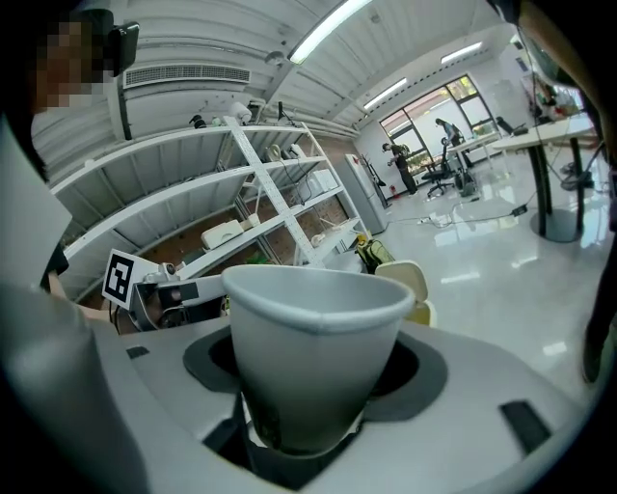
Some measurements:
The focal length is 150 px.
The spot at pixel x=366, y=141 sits 407 cm from the camera.
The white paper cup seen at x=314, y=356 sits 5 cm from the camera.
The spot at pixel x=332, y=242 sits 131 cm from the camera.
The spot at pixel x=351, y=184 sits 236 cm from the camera.
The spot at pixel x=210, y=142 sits 89 cm from the camera.
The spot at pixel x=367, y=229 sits 256 cm from the camera.
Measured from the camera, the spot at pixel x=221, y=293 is 16 cm away.
